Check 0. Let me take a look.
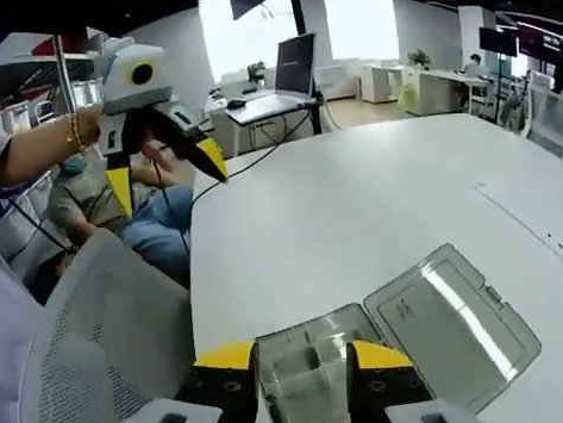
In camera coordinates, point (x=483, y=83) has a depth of 8 feet.
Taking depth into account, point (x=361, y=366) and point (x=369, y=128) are 3 feet apart.
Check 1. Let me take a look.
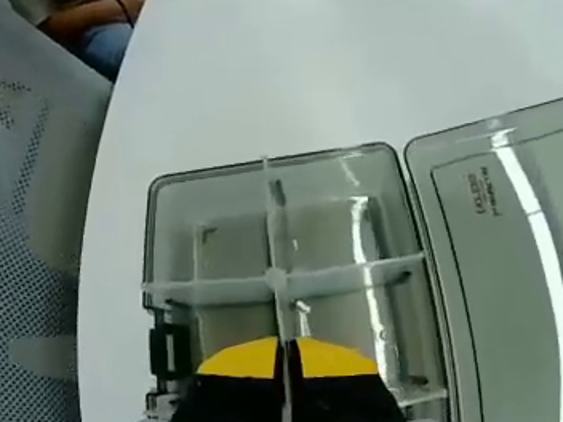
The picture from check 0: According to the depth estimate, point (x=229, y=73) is 8 feet from the camera.
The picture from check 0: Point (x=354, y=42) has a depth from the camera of 13 feet.
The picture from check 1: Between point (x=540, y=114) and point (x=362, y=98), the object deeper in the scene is point (x=362, y=98).
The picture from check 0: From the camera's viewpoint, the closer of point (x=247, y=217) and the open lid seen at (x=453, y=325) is the open lid seen at (x=453, y=325).
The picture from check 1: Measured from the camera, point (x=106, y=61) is 2 feet away.
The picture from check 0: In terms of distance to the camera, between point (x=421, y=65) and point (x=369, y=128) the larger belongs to point (x=421, y=65).
